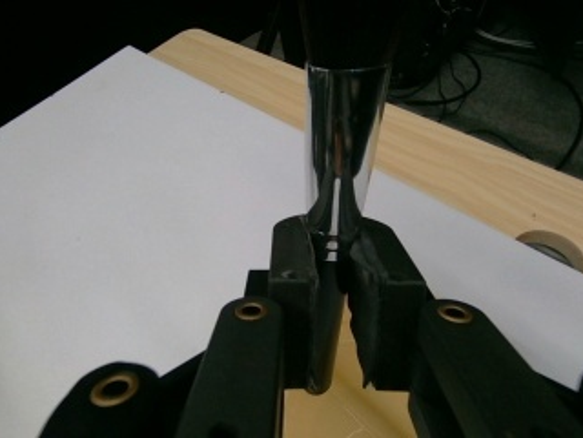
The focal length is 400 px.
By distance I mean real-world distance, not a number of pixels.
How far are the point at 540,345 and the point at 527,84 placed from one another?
51.85 inches

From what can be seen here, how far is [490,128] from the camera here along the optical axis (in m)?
1.204

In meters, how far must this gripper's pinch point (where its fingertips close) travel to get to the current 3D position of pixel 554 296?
0.211

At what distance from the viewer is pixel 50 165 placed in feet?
1.367

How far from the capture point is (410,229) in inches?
11.60

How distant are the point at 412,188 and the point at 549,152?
1029mm

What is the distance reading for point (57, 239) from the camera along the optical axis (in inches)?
13.88

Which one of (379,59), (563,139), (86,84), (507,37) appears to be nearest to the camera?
(379,59)

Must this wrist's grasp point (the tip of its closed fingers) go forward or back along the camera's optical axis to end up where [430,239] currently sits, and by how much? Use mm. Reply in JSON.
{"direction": "forward", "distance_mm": 174}

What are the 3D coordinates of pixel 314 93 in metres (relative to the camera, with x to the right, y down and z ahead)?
(0.004, -0.024, 0.075)

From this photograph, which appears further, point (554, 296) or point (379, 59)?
point (554, 296)

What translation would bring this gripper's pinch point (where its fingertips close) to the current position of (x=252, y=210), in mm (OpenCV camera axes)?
(-41, -13, 218)

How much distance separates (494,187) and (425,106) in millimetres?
1075

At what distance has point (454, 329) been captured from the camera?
0.065 m

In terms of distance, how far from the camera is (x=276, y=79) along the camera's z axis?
1.537 ft

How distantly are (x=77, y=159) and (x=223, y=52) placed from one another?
0.236m

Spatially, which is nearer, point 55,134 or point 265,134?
point 265,134

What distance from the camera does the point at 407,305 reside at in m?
0.073

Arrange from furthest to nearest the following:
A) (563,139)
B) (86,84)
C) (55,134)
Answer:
1. (563,139)
2. (86,84)
3. (55,134)

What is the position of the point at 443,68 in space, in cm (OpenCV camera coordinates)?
(53.9, -53.3, 140.0)

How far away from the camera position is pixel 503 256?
0.883 ft

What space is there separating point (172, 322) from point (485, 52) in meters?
1.524

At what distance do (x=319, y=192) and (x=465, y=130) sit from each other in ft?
4.184

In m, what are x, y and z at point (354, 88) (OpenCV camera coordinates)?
(0.011, -0.023, 0.071)

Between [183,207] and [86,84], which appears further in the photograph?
[86,84]

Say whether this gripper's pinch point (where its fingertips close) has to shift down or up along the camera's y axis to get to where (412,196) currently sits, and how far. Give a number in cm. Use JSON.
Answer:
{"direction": "up", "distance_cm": 2.4}

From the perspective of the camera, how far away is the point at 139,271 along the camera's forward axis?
0.316 meters
